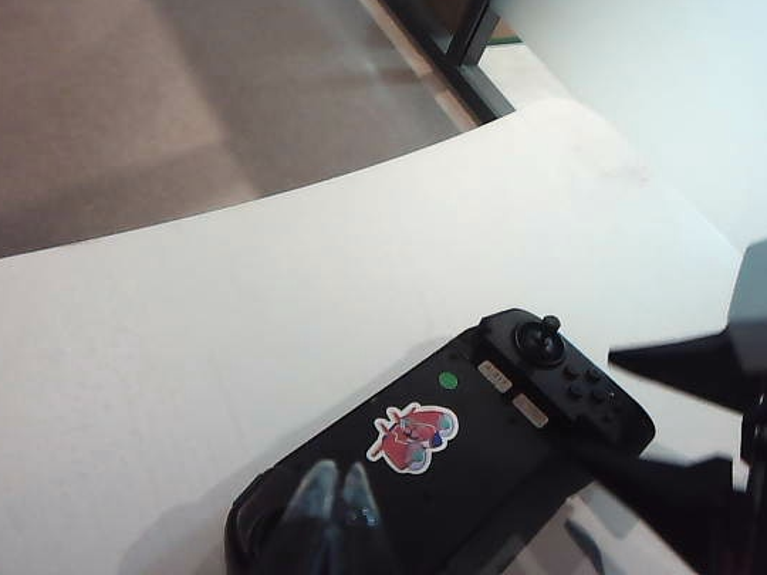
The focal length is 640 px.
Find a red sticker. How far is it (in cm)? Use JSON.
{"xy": [415, 432], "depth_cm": 32.1}
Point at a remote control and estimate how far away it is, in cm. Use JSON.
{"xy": [460, 443], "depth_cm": 32.4}
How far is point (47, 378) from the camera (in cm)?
30.4
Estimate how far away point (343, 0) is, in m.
1.854
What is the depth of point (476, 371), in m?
0.358
